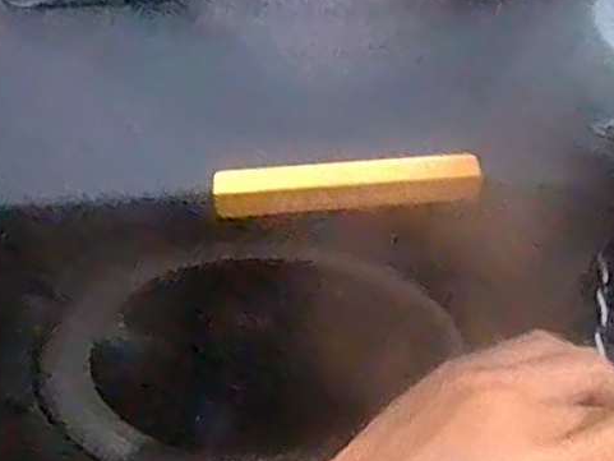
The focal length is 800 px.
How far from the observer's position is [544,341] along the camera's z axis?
284 millimetres

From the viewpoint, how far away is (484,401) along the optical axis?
9.56 inches

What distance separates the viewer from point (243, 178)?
0.24 metres

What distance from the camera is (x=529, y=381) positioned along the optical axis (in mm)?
261

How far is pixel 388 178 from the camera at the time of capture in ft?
0.80

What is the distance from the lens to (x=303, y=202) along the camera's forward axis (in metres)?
0.25

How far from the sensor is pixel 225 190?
0.801ft

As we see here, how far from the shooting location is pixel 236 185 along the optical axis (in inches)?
9.62
